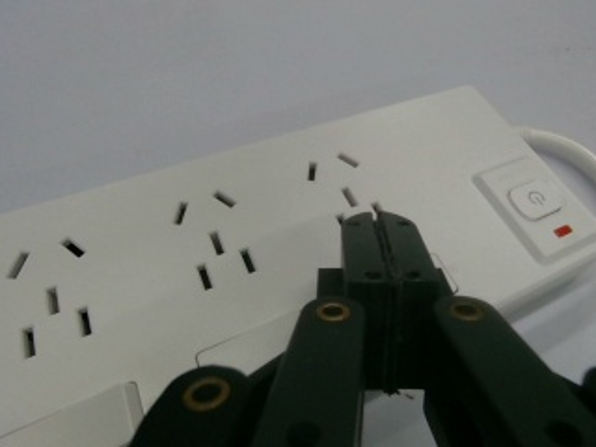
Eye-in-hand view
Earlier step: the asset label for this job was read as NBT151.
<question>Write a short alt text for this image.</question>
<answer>Robot gripper over a white power strip</answer>
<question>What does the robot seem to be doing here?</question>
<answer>Possibly reaching to operate the power strip</answer>
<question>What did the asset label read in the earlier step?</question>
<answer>NBT151</answer>
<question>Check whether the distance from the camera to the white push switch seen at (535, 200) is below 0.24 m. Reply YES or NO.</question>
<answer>YES</answer>
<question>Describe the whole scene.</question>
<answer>A dark gripper with brass-coloured rings at its joints reaches over a white power strip on a pale surface. The strip has groups of slotted sockets, a button with a power symbol, a small red indicator and a white cable at one end.</answer>
